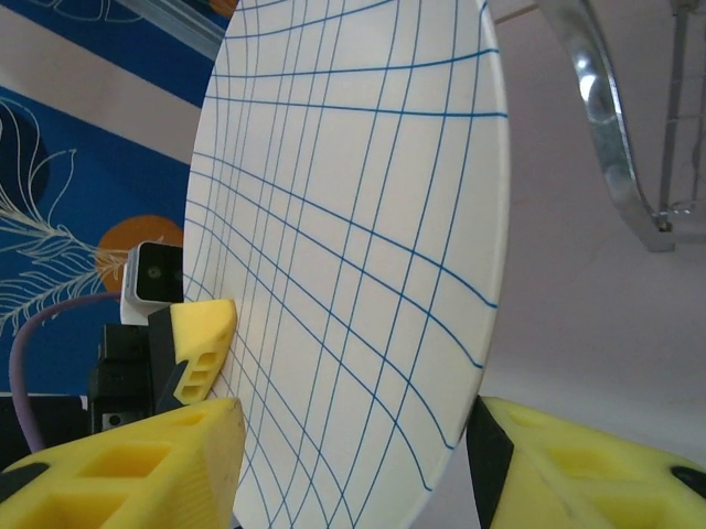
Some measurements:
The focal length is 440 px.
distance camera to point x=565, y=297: 46 cm
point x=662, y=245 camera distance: 39 cm
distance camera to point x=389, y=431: 12 cm
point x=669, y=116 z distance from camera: 42 cm
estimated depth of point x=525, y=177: 53 cm
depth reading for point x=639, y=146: 45 cm
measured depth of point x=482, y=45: 9 cm
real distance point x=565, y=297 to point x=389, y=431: 41 cm
